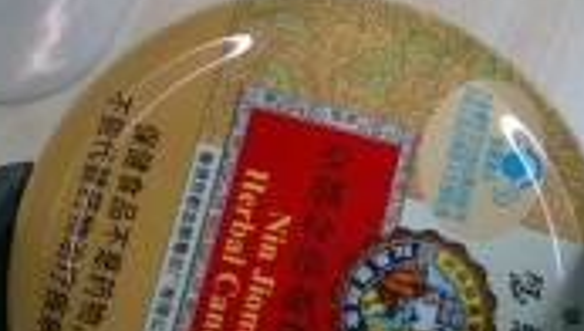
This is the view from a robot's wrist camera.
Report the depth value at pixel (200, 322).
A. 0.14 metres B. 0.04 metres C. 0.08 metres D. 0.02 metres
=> C
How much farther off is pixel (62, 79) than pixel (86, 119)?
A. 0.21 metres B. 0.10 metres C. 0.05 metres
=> B
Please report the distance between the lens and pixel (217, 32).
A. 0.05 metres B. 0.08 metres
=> B
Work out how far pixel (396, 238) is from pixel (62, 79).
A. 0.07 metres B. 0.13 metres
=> B
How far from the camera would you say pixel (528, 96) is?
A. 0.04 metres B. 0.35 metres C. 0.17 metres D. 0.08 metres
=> D
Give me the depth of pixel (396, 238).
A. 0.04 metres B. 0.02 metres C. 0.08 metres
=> C
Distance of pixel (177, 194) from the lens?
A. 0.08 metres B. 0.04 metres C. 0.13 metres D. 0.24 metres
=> A
